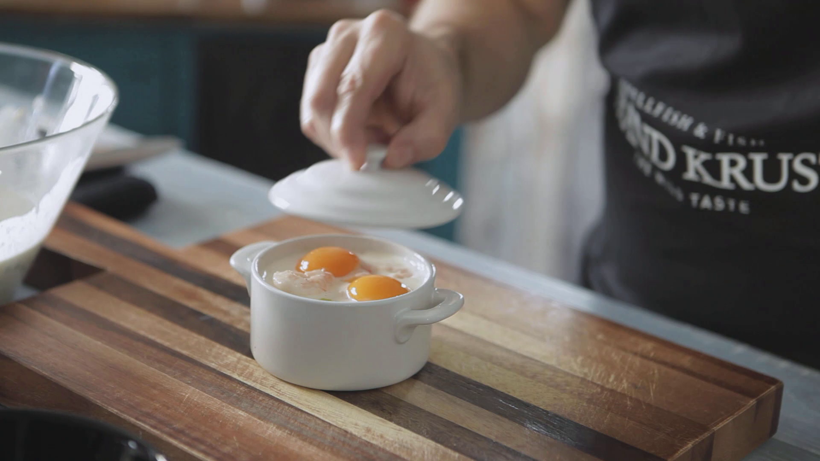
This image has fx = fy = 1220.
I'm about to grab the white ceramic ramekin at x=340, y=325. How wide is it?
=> Roughly 100 millimetres.
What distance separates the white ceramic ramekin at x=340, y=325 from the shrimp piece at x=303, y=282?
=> Roughly 40 millimetres.
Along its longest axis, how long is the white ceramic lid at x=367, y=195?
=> Roughly 107 millimetres.
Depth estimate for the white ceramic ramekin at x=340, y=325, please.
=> Roughly 669 millimetres.
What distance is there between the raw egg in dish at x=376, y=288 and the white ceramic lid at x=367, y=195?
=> Roughly 54 millimetres.
